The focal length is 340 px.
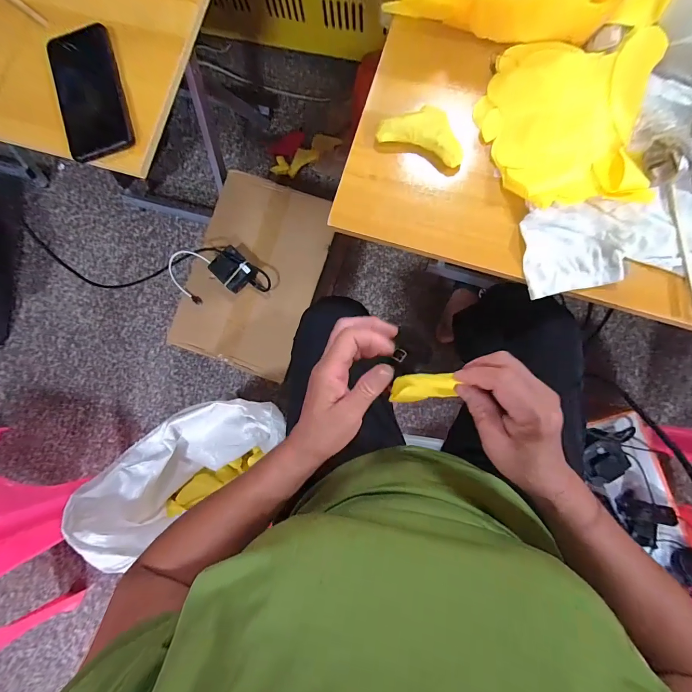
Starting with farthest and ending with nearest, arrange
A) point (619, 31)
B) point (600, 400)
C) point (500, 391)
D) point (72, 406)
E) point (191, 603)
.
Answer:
point (72, 406) > point (600, 400) > point (619, 31) > point (500, 391) > point (191, 603)

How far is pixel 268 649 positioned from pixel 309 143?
111.8 cm

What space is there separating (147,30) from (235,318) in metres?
0.469

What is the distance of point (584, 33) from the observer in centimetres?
38.6

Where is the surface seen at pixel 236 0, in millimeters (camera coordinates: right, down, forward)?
(-286, -900, 892)

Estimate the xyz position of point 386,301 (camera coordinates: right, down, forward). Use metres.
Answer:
(0.107, -0.120, 0.914)

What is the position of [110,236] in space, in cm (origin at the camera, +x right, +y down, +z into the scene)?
(-68.4, -31.8, 99.6)

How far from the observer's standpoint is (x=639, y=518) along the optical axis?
63.2cm

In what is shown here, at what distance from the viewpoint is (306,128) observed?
100.7 centimetres

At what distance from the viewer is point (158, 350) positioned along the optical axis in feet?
3.117

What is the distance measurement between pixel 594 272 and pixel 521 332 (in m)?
0.319

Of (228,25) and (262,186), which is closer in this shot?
(262,186)

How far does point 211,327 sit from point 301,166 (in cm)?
54.4

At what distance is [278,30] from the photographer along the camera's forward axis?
943 mm

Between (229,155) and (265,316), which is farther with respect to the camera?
(229,155)

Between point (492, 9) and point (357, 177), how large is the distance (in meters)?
0.236

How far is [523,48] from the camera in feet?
1.353

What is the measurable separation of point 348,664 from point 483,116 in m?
0.537

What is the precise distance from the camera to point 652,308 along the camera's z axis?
38.5 centimetres

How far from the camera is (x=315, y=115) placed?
101.1 cm

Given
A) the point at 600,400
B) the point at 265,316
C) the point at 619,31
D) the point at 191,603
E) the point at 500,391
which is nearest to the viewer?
the point at 191,603

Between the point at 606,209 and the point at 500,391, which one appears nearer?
the point at 500,391

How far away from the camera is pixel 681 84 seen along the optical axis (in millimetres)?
402
